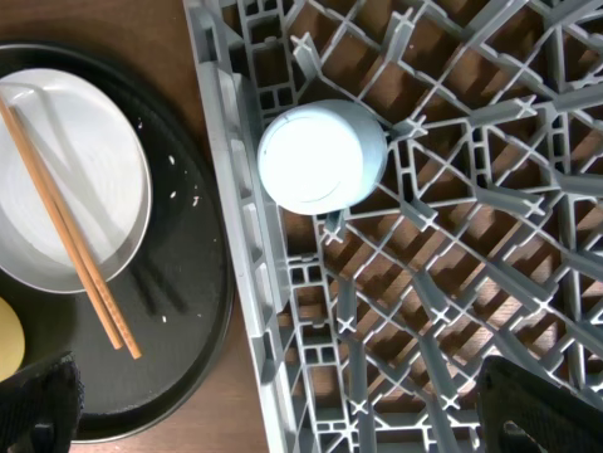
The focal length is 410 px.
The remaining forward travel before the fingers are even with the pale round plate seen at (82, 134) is 27.2 cm.
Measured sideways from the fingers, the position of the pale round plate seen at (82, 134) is 16.3 cm left.
